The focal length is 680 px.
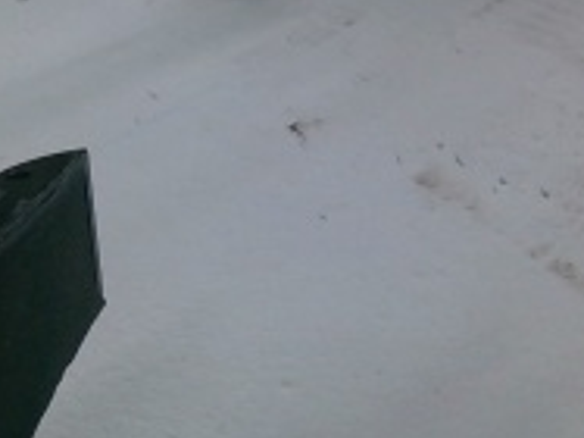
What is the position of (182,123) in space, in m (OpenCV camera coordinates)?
(-0.040, -0.035, 0.245)

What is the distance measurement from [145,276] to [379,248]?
0.070 metres

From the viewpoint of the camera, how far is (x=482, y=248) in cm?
20.5

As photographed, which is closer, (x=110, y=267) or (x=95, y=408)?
(x=95, y=408)

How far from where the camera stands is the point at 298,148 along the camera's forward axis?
23.6 centimetres

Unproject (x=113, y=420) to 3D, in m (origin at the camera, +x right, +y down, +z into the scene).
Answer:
(-0.043, 0.049, 0.167)

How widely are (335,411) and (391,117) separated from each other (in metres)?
0.120

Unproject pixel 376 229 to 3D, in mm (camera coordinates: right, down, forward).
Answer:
(26, 3, 211)

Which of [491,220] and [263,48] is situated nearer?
[491,220]

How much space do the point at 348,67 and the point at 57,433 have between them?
175 millimetres

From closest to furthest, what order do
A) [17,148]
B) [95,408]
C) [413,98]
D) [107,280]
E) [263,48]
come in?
[95,408], [107,280], [17,148], [413,98], [263,48]

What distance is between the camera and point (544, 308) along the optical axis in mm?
190

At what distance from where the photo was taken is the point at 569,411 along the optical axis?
0.558ft

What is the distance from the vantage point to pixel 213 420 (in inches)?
6.62

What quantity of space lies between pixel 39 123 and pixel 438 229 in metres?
0.146

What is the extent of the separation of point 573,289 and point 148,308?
4.76 inches

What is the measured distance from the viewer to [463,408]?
0.171m

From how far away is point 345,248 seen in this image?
0.206m

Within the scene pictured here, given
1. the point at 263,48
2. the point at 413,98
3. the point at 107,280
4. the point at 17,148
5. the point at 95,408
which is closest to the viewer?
the point at 95,408

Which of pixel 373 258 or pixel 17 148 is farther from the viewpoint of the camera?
pixel 17 148

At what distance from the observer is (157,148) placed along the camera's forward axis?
236mm

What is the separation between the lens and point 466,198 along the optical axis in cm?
22.0

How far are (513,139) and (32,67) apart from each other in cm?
18.9
